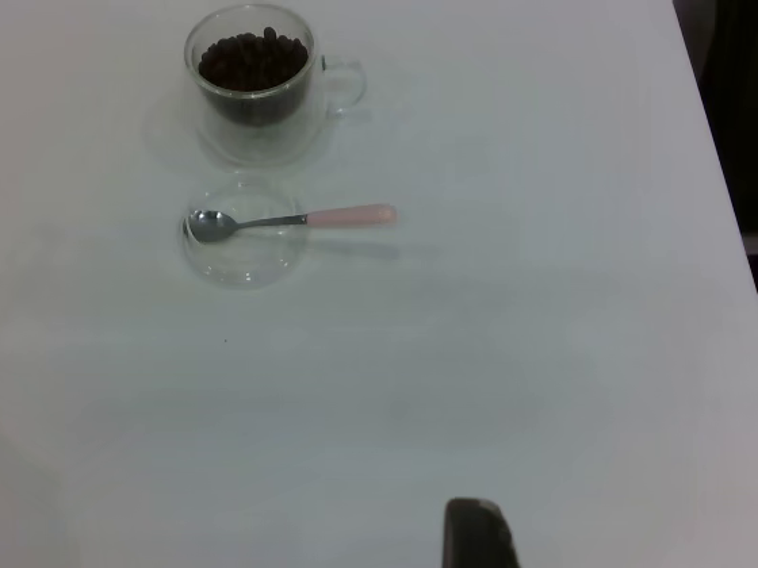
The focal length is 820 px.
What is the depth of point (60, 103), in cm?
61.4
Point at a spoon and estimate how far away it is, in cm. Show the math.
Location: (211, 226)
Endpoints: (183, 227), (394, 220)
Apparent span = √((394 − 183)² + (227 − 220)²) = 211 px
Actual span ≈ 14.2 cm
Depth = focal length × actual span ÷ apparent span = 820 × 14.2 ÷ 211 = 55.2 cm
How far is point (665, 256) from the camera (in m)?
0.53
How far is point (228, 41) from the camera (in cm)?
56.3
